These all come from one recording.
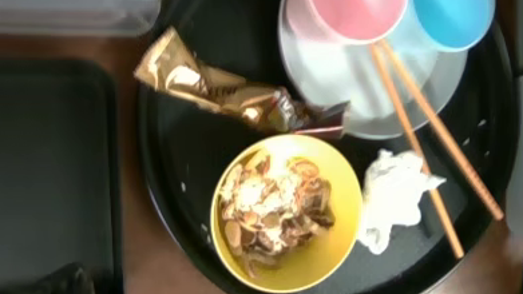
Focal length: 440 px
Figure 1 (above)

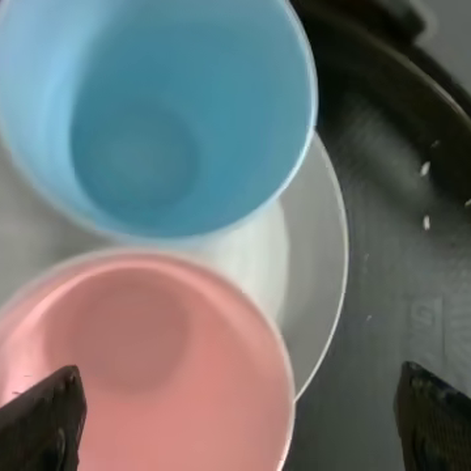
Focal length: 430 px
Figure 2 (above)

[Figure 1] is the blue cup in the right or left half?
Right

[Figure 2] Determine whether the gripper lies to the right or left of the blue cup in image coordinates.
Right

